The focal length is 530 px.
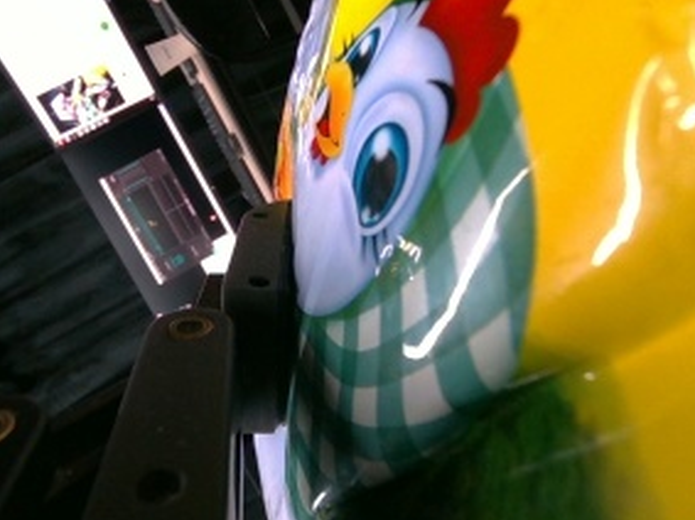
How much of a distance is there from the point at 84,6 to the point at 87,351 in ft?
4.872

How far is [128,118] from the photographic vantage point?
5.592ft

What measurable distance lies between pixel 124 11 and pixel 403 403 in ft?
6.284

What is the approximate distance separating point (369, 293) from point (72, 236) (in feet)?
8.246

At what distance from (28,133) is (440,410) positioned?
256.0 centimetres

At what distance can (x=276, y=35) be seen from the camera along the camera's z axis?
1.191 metres

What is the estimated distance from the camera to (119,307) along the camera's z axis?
238.1 cm

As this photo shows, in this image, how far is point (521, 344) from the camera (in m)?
0.057

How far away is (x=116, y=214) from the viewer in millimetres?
1763

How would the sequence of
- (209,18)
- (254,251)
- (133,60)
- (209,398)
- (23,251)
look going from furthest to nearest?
(23,251), (133,60), (209,18), (254,251), (209,398)

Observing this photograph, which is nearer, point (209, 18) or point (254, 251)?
point (254, 251)

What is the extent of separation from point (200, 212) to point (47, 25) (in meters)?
0.740

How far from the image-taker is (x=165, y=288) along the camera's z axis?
6.045 ft

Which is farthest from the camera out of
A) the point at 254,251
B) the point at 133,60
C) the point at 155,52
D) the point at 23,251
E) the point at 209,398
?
the point at 23,251

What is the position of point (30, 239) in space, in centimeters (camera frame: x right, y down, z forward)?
(-137.2, -9.0, 223.1)

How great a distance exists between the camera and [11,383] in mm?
2291

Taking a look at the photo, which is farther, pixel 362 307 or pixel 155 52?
pixel 155 52

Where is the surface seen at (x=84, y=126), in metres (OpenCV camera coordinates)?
(-0.857, -0.437, 1.682)

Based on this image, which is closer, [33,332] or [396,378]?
[396,378]

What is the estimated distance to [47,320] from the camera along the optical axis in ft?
7.549

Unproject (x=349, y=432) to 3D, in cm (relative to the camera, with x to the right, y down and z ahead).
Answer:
(0.0, 2.5, 7.9)

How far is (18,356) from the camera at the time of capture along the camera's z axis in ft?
7.494

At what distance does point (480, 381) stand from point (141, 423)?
40mm
